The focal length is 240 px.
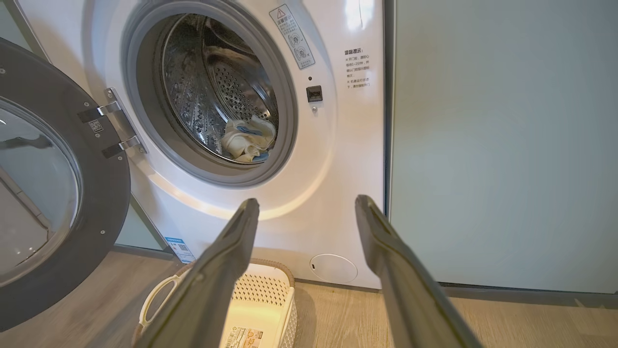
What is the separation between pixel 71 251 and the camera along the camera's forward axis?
0.413 m

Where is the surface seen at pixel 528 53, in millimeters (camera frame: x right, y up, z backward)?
(253, 137, -256)

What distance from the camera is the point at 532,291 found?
0.454 meters

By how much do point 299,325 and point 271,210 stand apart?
0.285m

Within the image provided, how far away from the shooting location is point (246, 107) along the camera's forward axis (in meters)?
0.743

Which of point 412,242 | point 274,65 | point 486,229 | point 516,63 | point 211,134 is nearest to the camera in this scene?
point 516,63

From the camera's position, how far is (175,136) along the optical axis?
0.525 meters

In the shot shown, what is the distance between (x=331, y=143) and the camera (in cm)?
38.9

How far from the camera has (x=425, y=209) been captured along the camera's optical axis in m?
0.403

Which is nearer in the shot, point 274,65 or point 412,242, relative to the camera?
point 274,65

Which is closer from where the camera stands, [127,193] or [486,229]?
[486,229]

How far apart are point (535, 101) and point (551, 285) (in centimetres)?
39.3

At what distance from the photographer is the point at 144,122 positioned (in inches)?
18.61

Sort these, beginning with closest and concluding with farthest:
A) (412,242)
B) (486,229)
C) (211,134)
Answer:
(486,229), (412,242), (211,134)

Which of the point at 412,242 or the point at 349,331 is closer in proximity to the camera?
the point at 412,242

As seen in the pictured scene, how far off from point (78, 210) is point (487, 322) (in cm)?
85.1

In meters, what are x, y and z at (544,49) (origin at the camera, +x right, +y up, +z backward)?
(0.267, 0.140, -0.250)

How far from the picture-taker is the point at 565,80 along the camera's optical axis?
10.25 inches

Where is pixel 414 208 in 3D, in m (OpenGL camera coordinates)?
(0.185, -0.060, -0.407)

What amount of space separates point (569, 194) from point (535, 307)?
335 mm

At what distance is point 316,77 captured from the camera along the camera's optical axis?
0.345 meters

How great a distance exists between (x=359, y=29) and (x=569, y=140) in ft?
1.018

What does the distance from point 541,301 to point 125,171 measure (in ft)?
3.104
